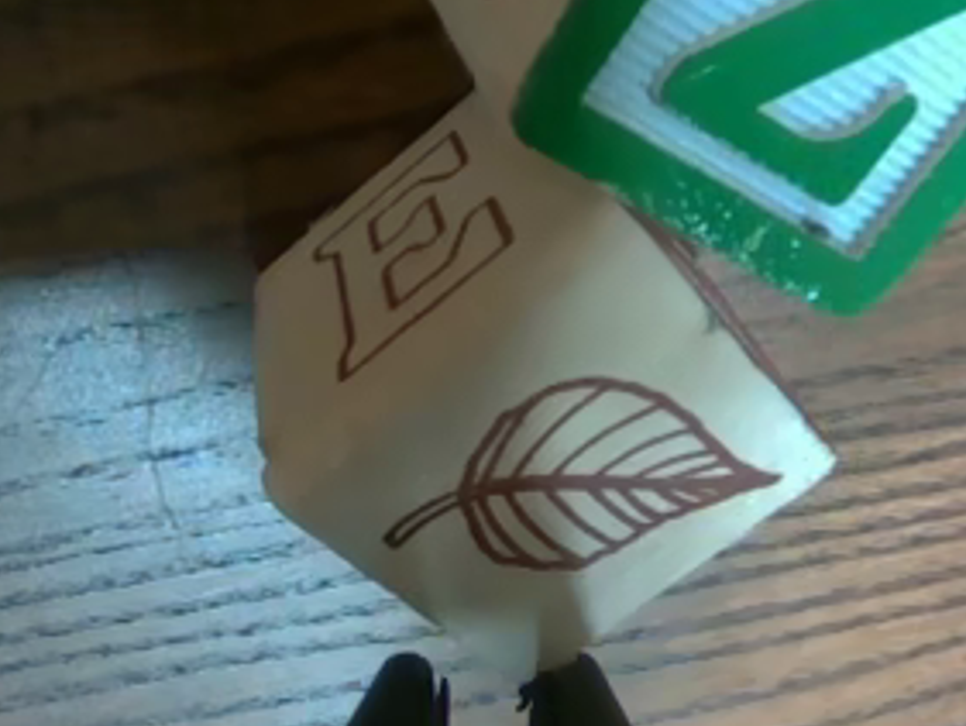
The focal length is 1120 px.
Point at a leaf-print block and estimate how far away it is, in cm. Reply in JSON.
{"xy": [534, 435], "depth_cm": 7.4}
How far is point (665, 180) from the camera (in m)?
0.067
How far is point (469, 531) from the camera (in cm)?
7.7
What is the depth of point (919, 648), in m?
0.143
